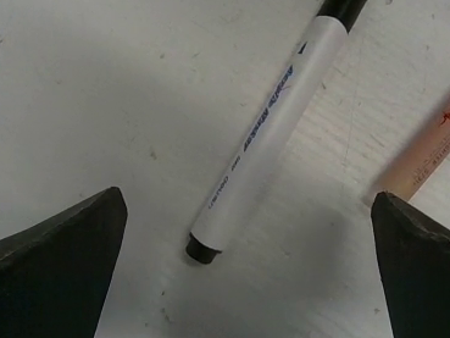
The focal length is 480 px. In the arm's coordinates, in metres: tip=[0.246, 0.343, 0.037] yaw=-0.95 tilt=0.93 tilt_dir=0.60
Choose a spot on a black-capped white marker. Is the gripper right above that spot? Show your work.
Black-capped white marker: at (227, 208)
Where the gripper would land: (248, 201)
Error right in the picture ≈ -0.008 m
Error up in the picture ≈ -0.002 m
Picture right, in the arm's axes = (cos(yaw), sin(yaw)) = (cos(-0.95), sin(-0.95)) = (0.582, -0.813)
Picture up, in the arm's axes = (-sin(yaw), cos(yaw)) = (0.813, 0.582)
Move = error right * picture right + error up * picture up = -0.008 * (0.582, -0.813) + (-0.002) * (0.813, 0.582) = (-0.006, 0.005) m
New position = tip + move = (0.246, 0.343) + (-0.006, 0.005) = (0.240, 0.348) m
Distance to move = sqrt((-0.006)^2 + 0.005^2) = 0.008 m
Lined up (within 0.02 m)? 0.008 < 0.02, so yes
